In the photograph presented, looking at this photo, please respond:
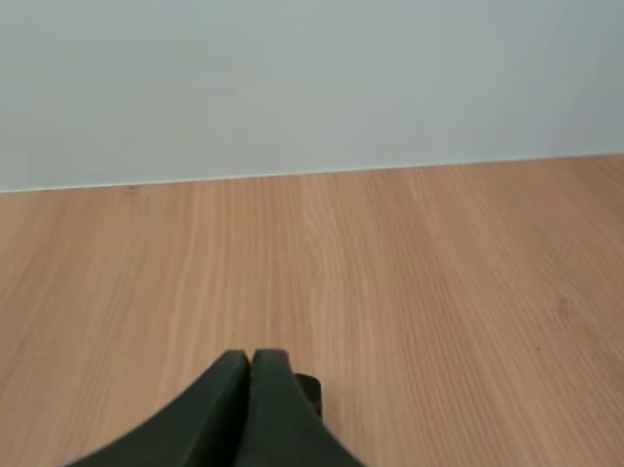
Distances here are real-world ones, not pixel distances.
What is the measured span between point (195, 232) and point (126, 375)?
125 mm

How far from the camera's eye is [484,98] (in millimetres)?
407

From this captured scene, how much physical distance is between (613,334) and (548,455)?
0.090 m

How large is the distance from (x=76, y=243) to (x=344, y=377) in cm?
21.4

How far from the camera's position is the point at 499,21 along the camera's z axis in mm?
371

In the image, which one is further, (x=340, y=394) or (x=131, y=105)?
(x=131, y=105)

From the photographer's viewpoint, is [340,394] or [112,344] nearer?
[340,394]

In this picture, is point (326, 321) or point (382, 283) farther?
point (382, 283)

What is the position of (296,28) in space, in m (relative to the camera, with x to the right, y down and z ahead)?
(-0.010, -0.139, 0.365)

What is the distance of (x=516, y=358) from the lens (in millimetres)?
278

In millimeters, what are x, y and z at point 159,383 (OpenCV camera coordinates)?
(-77, 75, 273)

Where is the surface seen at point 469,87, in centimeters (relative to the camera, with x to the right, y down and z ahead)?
(11.7, -10.9, 40.1)

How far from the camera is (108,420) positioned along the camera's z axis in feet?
0.844

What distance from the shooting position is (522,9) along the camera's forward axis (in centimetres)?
36.7

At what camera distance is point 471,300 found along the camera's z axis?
0.313 m

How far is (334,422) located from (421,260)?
0.432 feet

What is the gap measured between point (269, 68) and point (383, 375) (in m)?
0.226

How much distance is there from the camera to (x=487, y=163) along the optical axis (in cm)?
44.1

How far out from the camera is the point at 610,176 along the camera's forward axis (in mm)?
417

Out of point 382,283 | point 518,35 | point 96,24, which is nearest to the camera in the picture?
point 382,283

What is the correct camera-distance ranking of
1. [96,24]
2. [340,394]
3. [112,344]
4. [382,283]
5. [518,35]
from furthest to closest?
1. [518,35]
2. [96,24]
3. [382,283]
4. [112,344]
5. [340,394]

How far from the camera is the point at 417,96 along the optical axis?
403 mm

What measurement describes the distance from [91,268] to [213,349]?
4.49 inches
